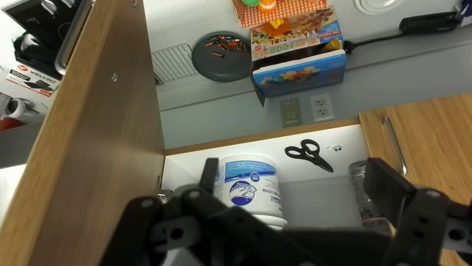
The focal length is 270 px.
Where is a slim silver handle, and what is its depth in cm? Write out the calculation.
Pixel: (387, 122)
Opposite edges: (385, 117), (405, 174)
Apparent span = √((405 - 385)² + (174 - 117)²) = 60 px
Actual span ≈ 11.2 cm
Distance from the camera = focal length · actual span / apparent span = 270 · 11.2 / 60 = 50.4 cm
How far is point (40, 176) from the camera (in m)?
0.161
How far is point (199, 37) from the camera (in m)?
1.043
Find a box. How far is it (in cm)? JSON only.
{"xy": [294, 67], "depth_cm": 84.2}
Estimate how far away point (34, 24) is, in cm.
98.0
